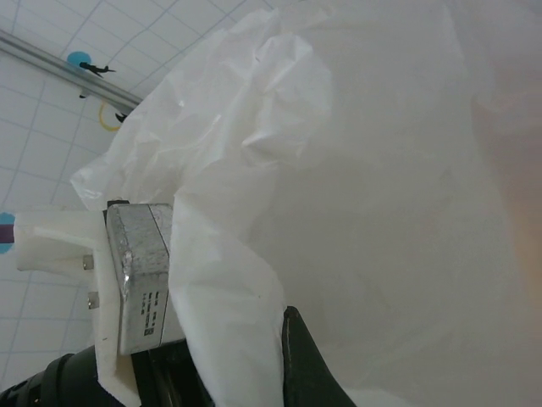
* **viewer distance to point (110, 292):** 4.2 in.
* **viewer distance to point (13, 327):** 25.3 in.
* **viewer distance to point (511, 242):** 8.6 in.
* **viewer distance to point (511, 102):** 9.4 in.
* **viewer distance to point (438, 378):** 8.6 in.
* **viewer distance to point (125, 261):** 4.1 in.
